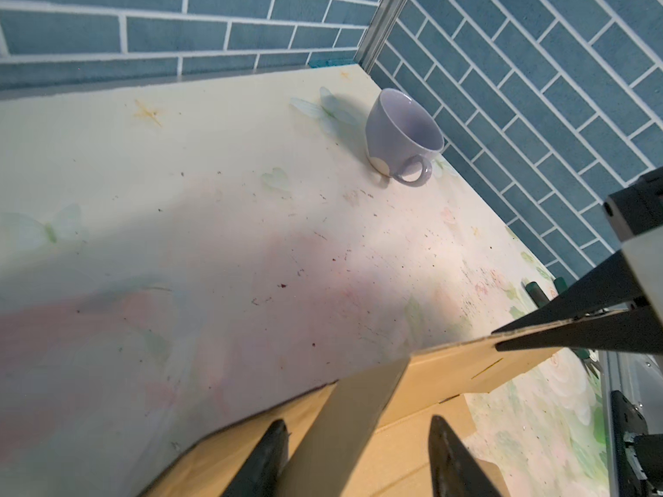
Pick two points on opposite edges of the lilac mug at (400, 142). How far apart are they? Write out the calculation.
Actual span ≈ 12.6 cm
Opposite edges: (386, 175), (418, 103)
Span in the image = √((418 − 386)² + (175 − 103)²) = 79 px
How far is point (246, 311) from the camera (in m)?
0.253
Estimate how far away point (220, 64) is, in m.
0.406
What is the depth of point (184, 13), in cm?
32.4
